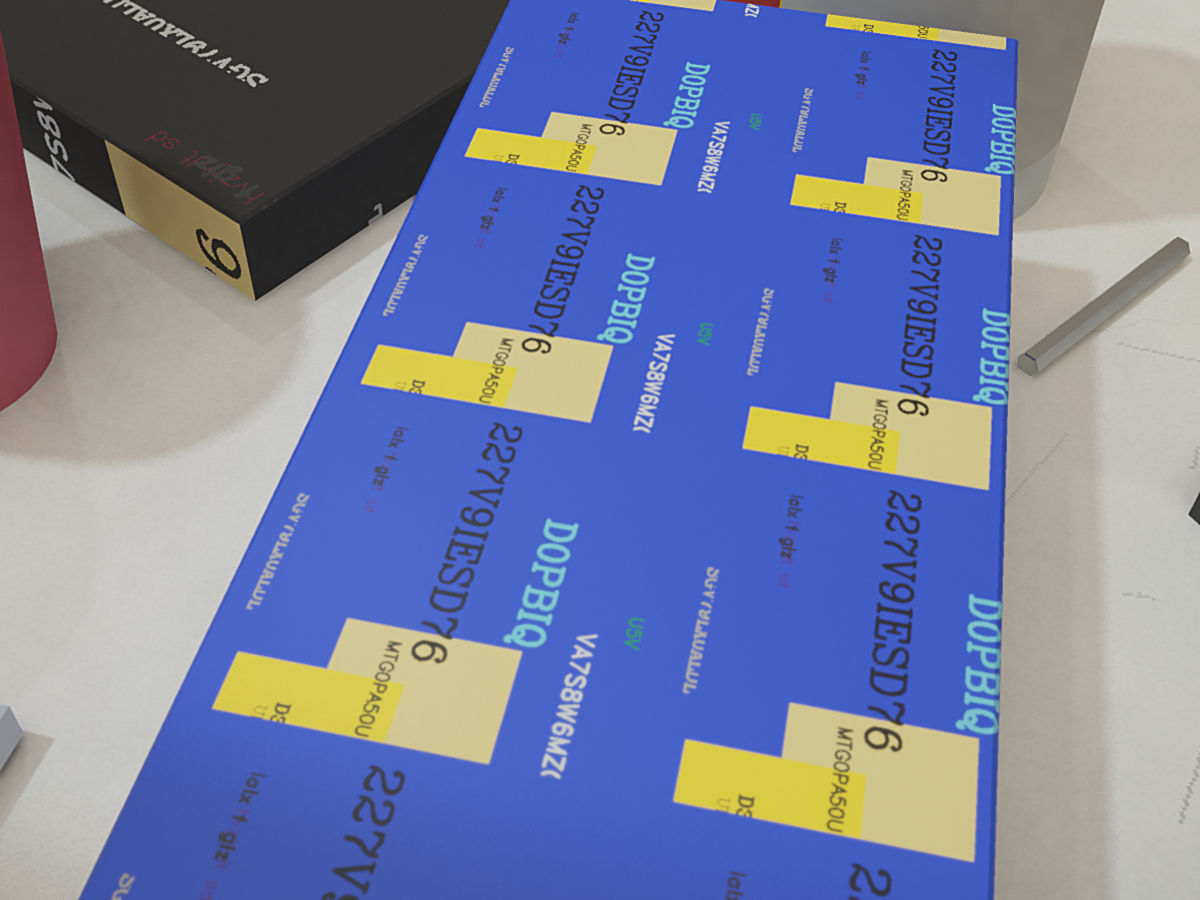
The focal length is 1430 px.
How much depth separates the spot at pixel <687, 784> from the spot at pixel <40, 147> (inches)? Answer: 6.5
Checking: how far is the spot at pixel <663, 459> from my camera right now (inches)? Answer: 7.5
Report the depth value at the spot at pixel <554, 642>. Measure in inches. Answer: 6.7
What distance is the spot at pixel <951, 448> from the camera at (inches)? Answer: 7.6
From the camera, how far is the spot at pixel <881, 682> (inches)? Answer: 6.6
